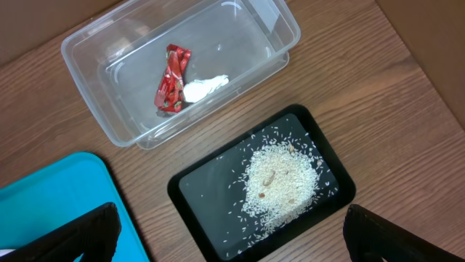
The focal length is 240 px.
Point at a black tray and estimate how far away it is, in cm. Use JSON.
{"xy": [202, 196], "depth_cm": 42.1}
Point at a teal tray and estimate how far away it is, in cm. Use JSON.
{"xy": [55, 195], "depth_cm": 42.3}
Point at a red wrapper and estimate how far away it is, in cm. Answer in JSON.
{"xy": [168, 97], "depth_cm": 39.8}
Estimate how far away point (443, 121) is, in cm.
43.3
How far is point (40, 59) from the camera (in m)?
0.447
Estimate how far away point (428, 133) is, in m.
0.431
